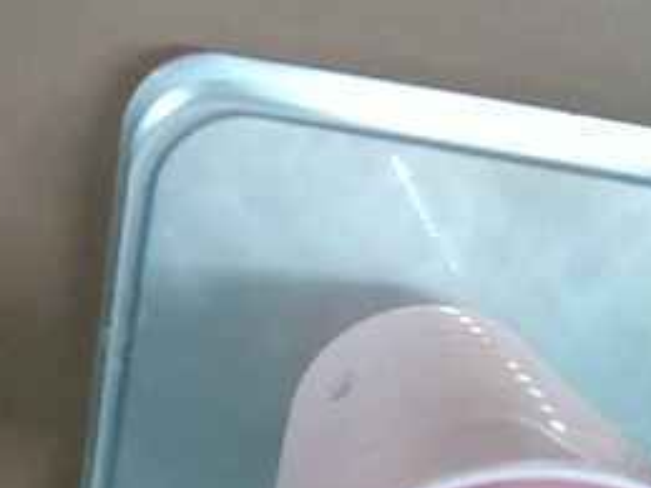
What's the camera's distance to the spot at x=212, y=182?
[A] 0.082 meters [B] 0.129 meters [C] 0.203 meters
C
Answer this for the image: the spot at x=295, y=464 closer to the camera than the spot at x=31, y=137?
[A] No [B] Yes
B
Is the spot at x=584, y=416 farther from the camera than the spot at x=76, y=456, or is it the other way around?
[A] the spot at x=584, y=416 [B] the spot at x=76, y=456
B
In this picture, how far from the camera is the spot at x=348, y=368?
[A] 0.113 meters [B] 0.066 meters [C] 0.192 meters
C
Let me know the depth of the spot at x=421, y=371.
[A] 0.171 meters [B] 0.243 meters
A
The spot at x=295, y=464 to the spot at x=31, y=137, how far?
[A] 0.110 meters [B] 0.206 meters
A
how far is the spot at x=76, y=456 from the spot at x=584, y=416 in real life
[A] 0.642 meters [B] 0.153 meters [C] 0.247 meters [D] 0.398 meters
B
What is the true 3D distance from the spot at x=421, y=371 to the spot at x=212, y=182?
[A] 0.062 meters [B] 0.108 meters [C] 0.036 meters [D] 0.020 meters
A
